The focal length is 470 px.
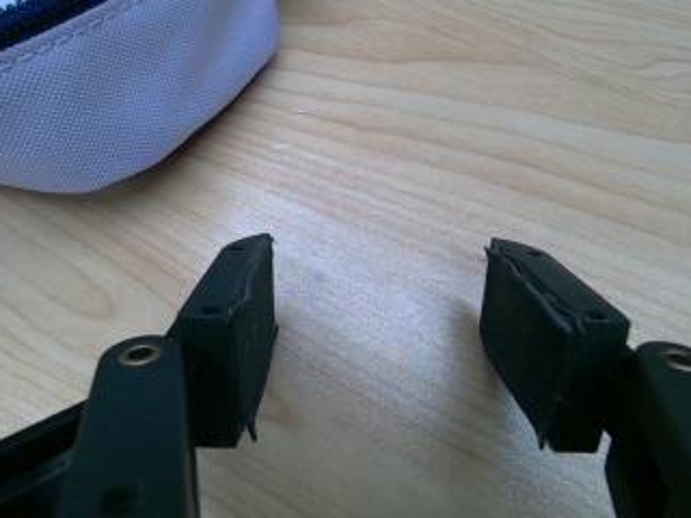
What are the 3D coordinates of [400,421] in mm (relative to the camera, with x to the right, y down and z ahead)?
(12, 34, 99)

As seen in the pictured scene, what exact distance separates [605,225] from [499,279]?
2.29 inches

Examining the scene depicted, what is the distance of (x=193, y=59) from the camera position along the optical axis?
11.5cm

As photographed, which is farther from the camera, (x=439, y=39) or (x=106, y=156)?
(x=439, y=39)

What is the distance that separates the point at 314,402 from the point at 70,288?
0.066 m

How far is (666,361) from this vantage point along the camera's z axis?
2.49 inches

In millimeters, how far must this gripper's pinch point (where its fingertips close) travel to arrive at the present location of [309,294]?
16

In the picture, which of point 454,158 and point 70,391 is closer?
point 70,391

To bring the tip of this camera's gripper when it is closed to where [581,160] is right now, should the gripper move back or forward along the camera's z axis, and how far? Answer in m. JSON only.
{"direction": "forward", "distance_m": 0.022}

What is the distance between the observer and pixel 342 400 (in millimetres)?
101

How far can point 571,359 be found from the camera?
0.066 meters

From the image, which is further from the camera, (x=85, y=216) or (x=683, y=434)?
(x=85, y=216)

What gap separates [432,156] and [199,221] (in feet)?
0.221

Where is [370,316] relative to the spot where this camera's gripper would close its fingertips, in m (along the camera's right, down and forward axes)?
(-0.002, 0.007, -0.002)

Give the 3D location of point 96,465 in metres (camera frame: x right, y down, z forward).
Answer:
(-0.026, 0.021, 0.048)

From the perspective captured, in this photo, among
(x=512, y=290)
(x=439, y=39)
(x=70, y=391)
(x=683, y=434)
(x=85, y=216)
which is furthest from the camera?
(x=439, y=39)

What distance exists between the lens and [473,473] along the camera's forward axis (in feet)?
0.308

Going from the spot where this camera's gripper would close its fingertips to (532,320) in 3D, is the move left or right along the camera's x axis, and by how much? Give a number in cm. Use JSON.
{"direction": "right", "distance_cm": 2.2}

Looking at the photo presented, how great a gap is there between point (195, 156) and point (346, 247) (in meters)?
0.053

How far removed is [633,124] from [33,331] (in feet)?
0.571

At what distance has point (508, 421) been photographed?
9.9 cm

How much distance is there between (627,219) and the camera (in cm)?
12.5

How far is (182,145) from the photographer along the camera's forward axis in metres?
0.136

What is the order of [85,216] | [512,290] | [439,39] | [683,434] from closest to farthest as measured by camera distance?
1. [683,434]
2. [512,290]
3. [85,216]
4. [439,39]

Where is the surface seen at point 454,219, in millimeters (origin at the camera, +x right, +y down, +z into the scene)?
(29, -11, 124)

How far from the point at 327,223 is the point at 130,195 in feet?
0.180

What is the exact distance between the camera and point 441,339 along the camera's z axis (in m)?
0.108
